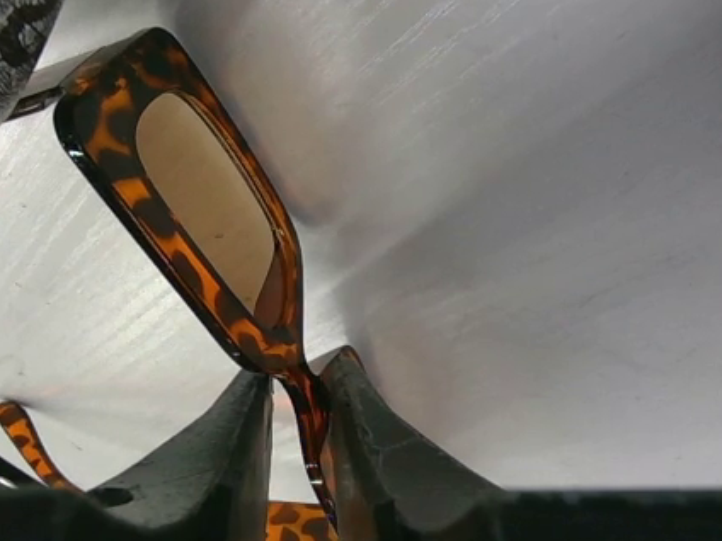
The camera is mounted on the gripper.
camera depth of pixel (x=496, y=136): 12.9 cm
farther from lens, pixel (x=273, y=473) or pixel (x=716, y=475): pixel (x=273, y=473)
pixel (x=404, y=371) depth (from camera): 17.6 cm
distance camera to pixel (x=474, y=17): 11.7 cm
